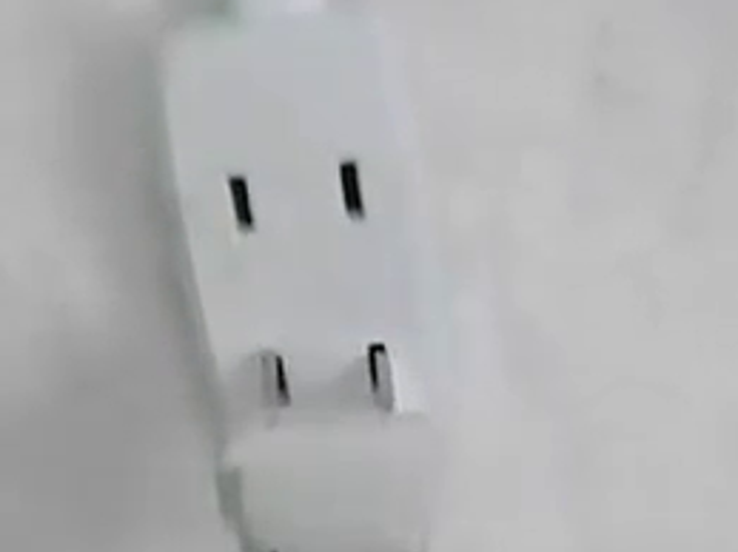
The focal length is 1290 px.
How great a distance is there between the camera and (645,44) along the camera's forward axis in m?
0.14

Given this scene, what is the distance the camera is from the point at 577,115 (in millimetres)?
141

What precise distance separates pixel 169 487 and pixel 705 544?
0.228 feet

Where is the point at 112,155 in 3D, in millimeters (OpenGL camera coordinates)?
(-28, 13, -141)

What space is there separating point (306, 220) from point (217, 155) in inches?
0.46

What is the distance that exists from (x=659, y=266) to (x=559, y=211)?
0.01 metres

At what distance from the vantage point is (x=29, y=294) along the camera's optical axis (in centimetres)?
14.6

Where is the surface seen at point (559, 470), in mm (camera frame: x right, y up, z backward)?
(24, -24, -161)

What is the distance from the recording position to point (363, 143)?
0.450ft

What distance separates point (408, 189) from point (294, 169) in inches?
0.50

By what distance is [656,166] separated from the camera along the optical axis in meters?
0.14

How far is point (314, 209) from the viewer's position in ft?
0.46

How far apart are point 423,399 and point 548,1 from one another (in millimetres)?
48

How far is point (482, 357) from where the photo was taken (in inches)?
6.04

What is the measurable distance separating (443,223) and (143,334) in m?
0.04

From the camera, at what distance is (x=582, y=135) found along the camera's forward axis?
14.2 cm

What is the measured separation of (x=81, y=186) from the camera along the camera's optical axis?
14.2cm

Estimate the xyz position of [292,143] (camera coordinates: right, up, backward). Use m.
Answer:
(-0.008, 0.014, -0.137)
